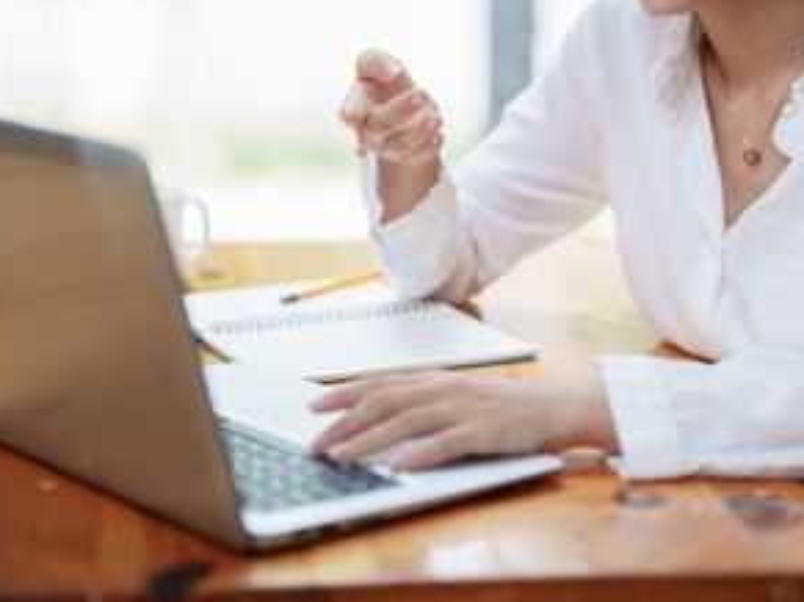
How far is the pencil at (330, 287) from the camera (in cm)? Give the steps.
Edges: (280, 301), (379, 273)
Real size parallel to the image plane ≈ 9.4 cm
Apparent size = √((379 − 280)² + (301 − 273)²) = 103 px
Focal length ≈ 1900 px
Depth = focal length × real size ÷ apparent size = 1900 × 9.4 ÷ 103 = 173.4 cm
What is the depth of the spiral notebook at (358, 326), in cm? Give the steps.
Edges: (204, 346), (515, 337)
Real size parallel to the image plane ≈ 25.1 cm
Apparent size = √((515 − 204)² + (346 − 337)²) = 311 px
Depth = focal length × real size ÷ apparent size = 1900 × 25.1 ÷ 311 = 153.3 cm
